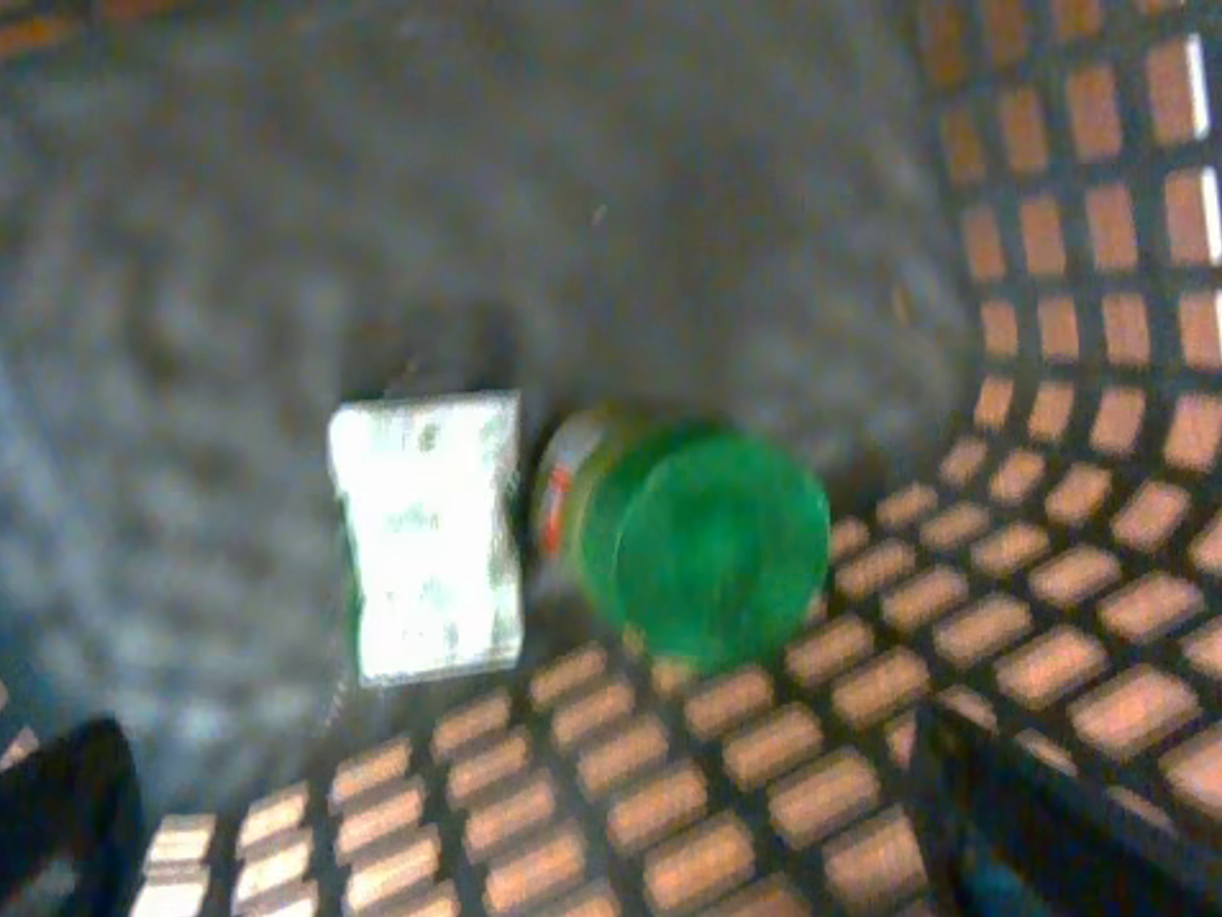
Q: Before I pick it up, is the green-lidded jar wider than 10 centimetres? Answer yes or no.
A: no
Q: The green-lidded jar — how long is it (centimeters)? Tell me briefly.
A: 9.3 centimetres, roughly.
Q: Report the depth value at the green-lidded jar. I need it in centimeters. Answer in a sentence.
A: The camera is 22.1 centimetres from the green-lidded jar.
Q: If I'm looking through this camera, how far away is the basket (centimeters)? Answer in a sentence.
A: That's 23.9 centimetres.
